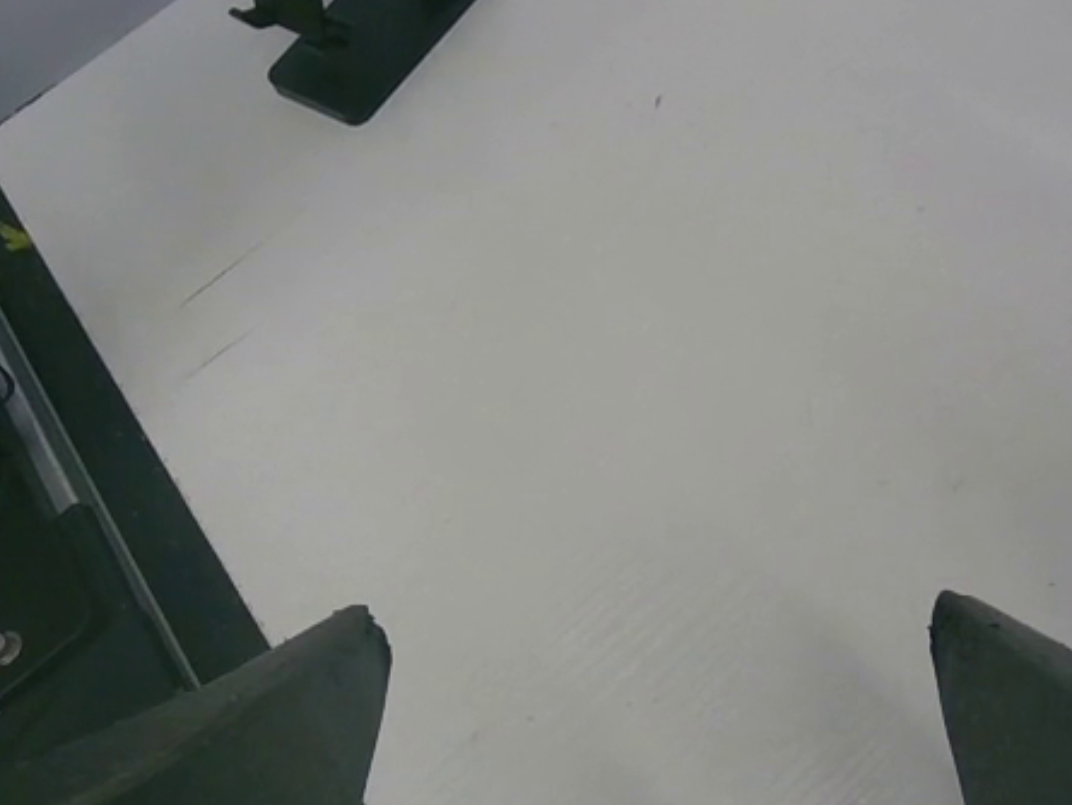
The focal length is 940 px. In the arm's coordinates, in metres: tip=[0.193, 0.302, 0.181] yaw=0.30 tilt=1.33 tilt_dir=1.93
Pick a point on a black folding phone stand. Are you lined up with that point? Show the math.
Black folding phone stand: pixel (362, 42)
Where the gripper would land if it went straight down: (774, 787)
Offset right in the image ~ -0.190 m
Offset up in the image ~ 0.368 m
Image right, in the arm's axes = (cos(yaw), sin(yaw)) = (cos(0.30), sin(0.30)) = (0.955, 0.296)
Image up, in the arm's axes = (-sin(yaw), cos(yaw)) = (-0.296, 0.955)
Move = offset right * image right + offset up * image up = -0.190 * (0.955, 0.296) + 0.368 * (-0.296, 0.955) = (-0.290, 0.295) m
Target = tip + move = (0.193, 0.302) + (-0.290, 0.295) = (-0.097, 0.597) m
Length of the move = sqrt((-0.290)**2 + 0.295**2) = 0.414 m
Lined up (within 0.02 m)? 0.414 >= 0.02, so no
